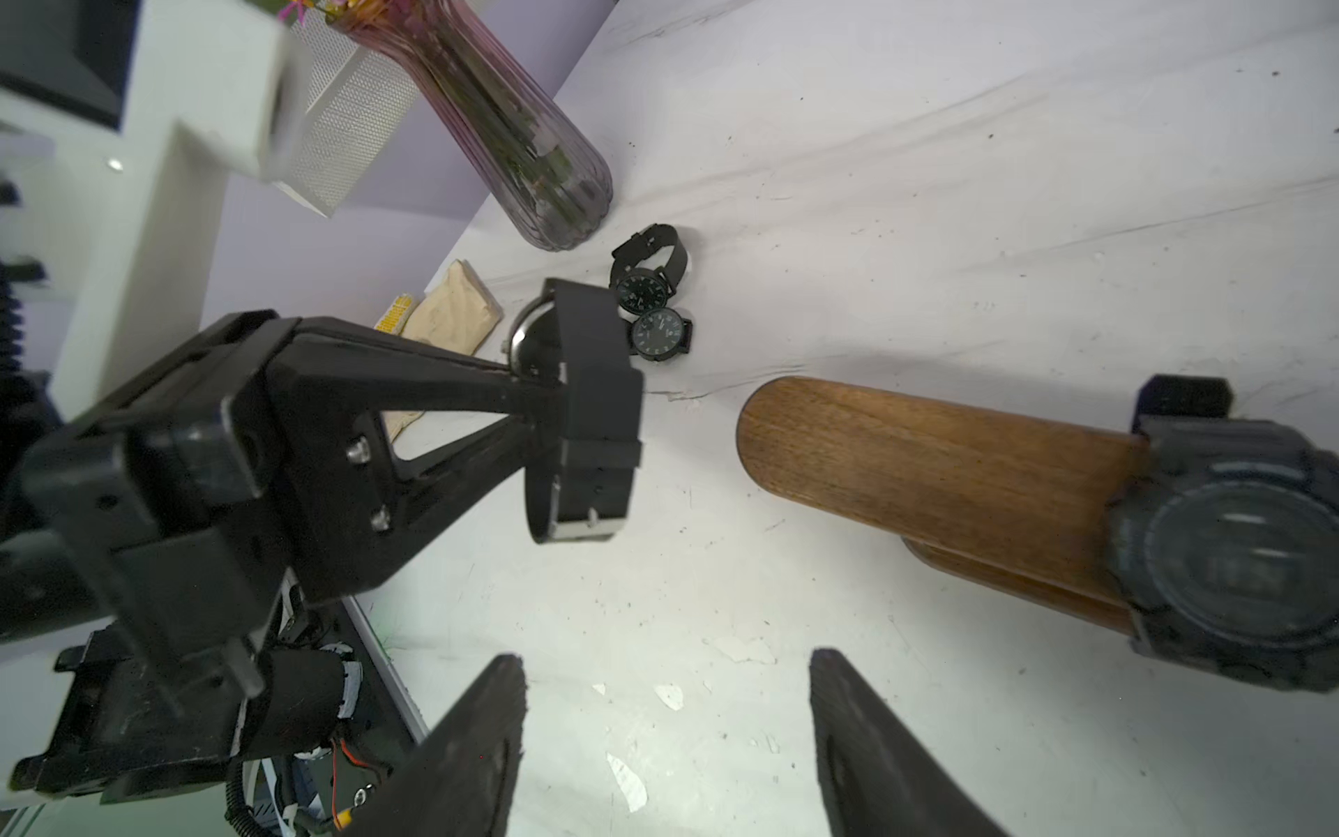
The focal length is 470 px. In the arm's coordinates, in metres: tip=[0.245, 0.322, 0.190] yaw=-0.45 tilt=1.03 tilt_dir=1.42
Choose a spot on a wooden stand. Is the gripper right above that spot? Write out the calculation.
Wooden stand: pixel (992, 486)
Spot straight below the gripper: (816, 683)
Offset right in the image ≈ 0.081 m
Offset up in the image ≈ 0.055 m
Image right, in the arm's axes = (cos(yaw), sin(yaw)) = (cos(-0.45), sin(-0.45)) = (0.900, -0.435)
Image up, in the arm's axes = (-sin(yaw), cos(yaw)) = (0.435, 0.900)
Move = offset right * image right + offset up * image up = 0.081 * (0.900, -0.435) + 0.055 * (0.435, 0.900) = (0.097, 0.014) m
New position = tip + move = (0.245, 0.322) + (0.097, 0.014) = (0.342, 0.336) m
Distance to move = sqrt(0.097^2 + 0.014^2) = 0.098 m
Lined up (within 0.02 m)? 0.098 >= 0.02, so no
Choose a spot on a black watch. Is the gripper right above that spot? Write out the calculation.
Black watch: pixel (644, 286)
Spot straight below the gripper: (816, 683)
Offset right in the image ≈ -0.084 m
Offset up in the image ≈ 0.244 m
Image right, in the arm's axes = (cos(yaw), sin(yaw)) = (cos(-0.45), sin(-0.45)) = (0.900, -0.435)
Image up, in the arm's axes = (-sin(yaw), cos(yaw)) = (0.435, 0.900)
Move = offset right * image right + offset up * image up = -0.084 * (0.900, -0.435) + 0.244 * (0.435, 0.900) = (0.031, 0.256) m
New position = tip + move = (0.245, 0.322) + (0.031, 0.256) = (0.276, 0.578) m
Distance to move = sqrt(0.031^2 + 0.256^2) = 0.258 m
Lined up (within 0.02 m)? 0.258 >= 0.02, so no
